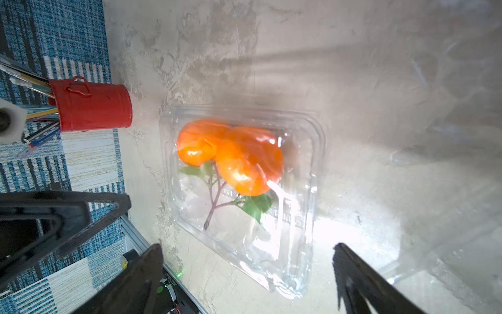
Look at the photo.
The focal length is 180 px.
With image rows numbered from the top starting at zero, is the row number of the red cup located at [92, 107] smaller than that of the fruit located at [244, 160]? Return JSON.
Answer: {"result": "yes"}
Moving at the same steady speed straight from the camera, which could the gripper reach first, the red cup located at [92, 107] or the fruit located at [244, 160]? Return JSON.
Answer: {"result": "the fruit"}
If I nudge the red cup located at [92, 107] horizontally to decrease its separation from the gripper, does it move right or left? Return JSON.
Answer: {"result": "right"}
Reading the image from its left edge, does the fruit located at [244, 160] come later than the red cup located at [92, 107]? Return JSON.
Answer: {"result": "yes"}
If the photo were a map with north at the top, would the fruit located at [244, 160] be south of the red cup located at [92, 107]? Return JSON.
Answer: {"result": "yes"}
